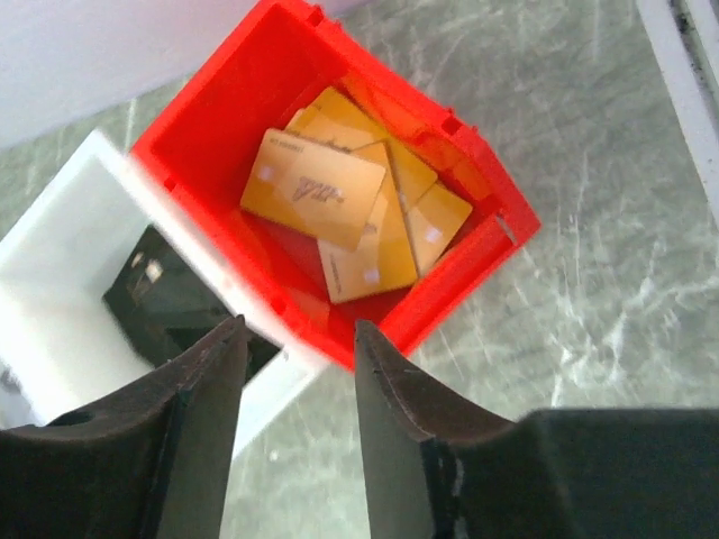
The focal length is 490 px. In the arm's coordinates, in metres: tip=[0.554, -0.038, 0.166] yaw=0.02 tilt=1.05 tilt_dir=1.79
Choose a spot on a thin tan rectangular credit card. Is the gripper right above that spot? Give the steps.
Thin tan rectangular credit card: pixel (312, 188)
Spot straight below the gripper: (391, 334)
Error right in the picture: about -0.044 m
Error up in the picture: about 0.090 m
Picture right, in the arm's axes = (cos(yaw), sin(yaw)) = (cos(0.02), sin(0.02)) = (1.000, 0.020)
Picture up, in the arm's axes = (-sin(yaw), cos(yaw)) = (-0.020, 1.000)
Move = error right * picture right + error up * picture up = -0.044 * (1.000, 0.020) + 0.090 * (-0.020, 1.000) = (-0.046, 0.089) m
Target = tip + move = (0.554, -0.038) + (-0.046, 0.089) = (0.508, 0.051) m
Distance to move = sqrt((-0.046)^2 + 0.089^2) = 0.100 m
Lined up (within 0.02 m)? 0.100 >= 0.02, so no
